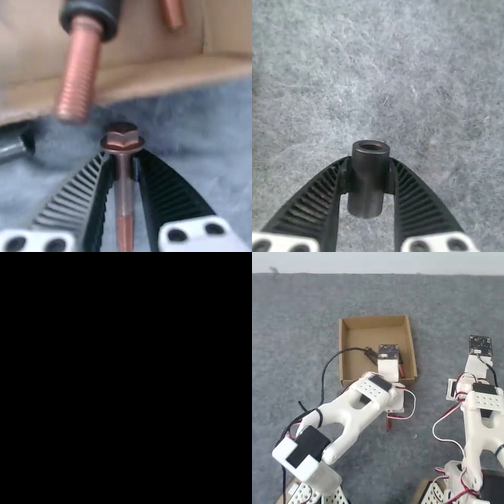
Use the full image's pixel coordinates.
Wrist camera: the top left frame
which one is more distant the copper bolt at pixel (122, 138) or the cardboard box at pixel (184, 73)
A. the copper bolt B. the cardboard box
A. the copper bolt
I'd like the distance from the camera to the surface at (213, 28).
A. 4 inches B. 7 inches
A. 4 inches
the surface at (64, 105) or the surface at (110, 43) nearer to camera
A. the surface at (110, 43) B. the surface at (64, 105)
B. the surface at (64, 105)
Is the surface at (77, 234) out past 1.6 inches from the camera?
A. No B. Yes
B. Yes
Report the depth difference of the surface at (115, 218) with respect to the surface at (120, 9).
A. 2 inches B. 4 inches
A. 2 inches
